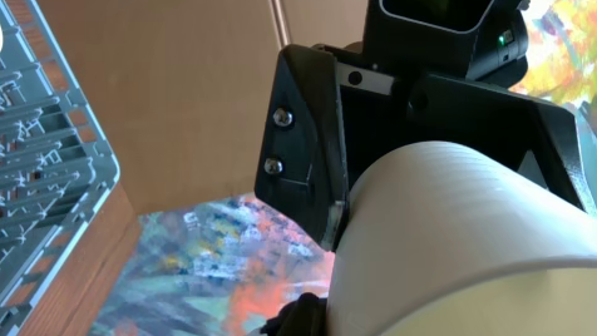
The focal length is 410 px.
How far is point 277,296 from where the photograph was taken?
1116mm

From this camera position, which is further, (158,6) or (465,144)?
(158,6)

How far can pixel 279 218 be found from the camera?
1022mm

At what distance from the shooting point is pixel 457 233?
6.3 cm

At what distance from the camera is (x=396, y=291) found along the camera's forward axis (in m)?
0.06

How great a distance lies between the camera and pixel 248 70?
85.4cm

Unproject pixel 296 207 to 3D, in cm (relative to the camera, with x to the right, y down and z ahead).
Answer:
(0.0, 1.4, 14.4)

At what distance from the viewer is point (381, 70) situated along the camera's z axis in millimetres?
172

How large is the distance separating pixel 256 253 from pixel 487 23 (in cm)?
96.2

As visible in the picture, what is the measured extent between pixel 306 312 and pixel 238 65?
0.81 meters

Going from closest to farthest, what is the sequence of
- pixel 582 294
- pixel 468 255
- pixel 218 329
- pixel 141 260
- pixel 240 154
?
pixel 468 255 < pixel 582 294 < pixel 240 154 < pixel 141 260 < pixel 218 329

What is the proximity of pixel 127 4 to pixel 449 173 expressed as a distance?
856 mm

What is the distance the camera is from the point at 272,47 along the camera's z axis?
0.84 metres

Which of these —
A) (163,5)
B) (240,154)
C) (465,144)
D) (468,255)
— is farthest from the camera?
(240,154)

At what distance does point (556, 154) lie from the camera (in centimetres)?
13.7

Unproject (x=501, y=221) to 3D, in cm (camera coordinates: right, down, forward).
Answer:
(3.2, 0.9, 6.3)

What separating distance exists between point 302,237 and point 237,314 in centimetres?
30.0

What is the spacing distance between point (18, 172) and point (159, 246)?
49.3 centimetres

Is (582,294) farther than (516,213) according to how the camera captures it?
Yes

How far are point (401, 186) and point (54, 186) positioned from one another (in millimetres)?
678

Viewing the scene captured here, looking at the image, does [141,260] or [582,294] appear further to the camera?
[141,260]

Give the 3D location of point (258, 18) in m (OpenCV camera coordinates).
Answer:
(-0.077, -0.297, 0.814)

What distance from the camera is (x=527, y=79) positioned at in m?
0.85
